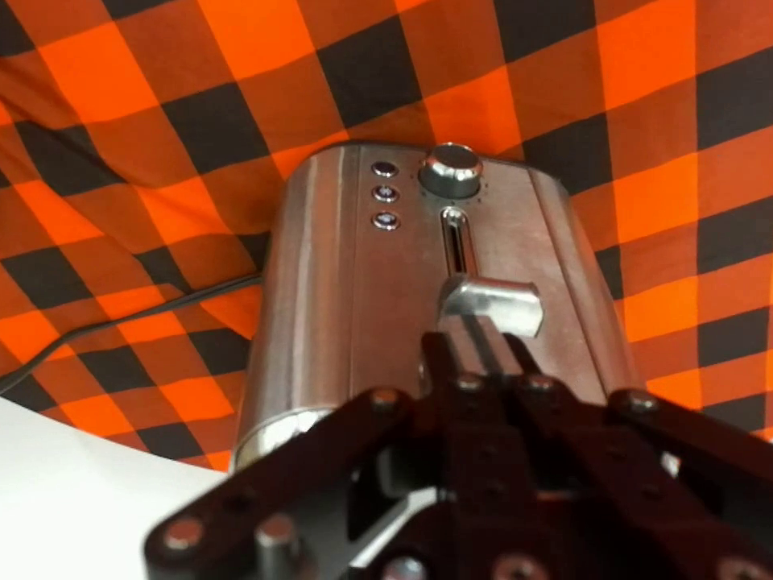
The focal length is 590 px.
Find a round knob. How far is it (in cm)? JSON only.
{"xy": [451, 170], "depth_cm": 24.2}
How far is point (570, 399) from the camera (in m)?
0.125
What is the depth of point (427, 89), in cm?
27.4
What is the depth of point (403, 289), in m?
0.206
